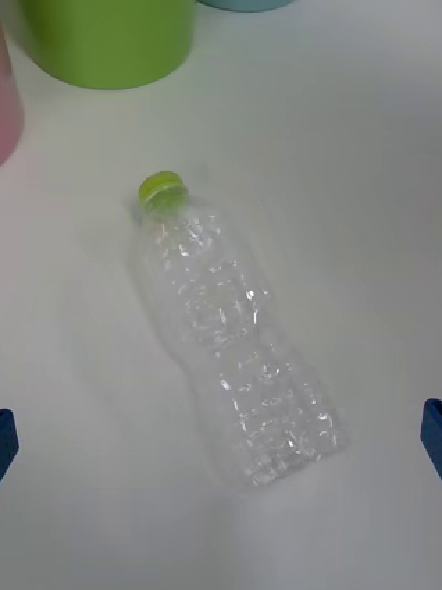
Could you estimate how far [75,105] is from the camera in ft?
1.39

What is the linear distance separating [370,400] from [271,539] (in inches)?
3.75

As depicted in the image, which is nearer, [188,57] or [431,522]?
[431,522]

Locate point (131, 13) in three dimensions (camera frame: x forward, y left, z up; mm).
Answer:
(371, 63, 197)

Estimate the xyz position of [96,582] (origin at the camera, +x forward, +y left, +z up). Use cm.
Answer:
(27.2, 6.0, -13.9)

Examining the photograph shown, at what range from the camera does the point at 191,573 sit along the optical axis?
0.907ft

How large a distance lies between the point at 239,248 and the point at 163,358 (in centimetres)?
9.0

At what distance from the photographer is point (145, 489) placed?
29.2 centimetres

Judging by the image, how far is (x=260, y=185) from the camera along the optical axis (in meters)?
0.39

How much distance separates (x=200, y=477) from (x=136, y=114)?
0.28 m

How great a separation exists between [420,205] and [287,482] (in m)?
0.22

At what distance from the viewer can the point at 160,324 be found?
1.099 feet

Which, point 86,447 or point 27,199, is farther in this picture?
point 27,199

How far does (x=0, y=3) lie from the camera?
0.48 metres

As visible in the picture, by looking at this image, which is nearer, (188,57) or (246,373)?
(246,373)

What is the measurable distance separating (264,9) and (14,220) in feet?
0.99

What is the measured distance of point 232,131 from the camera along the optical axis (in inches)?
16.48

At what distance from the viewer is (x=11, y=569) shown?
0.27 meters

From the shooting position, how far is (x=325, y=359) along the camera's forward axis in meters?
0.33

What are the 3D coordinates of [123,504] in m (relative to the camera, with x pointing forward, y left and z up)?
(0.288, 0.051, -0.108)

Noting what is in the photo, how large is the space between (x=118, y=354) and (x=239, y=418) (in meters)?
0.08
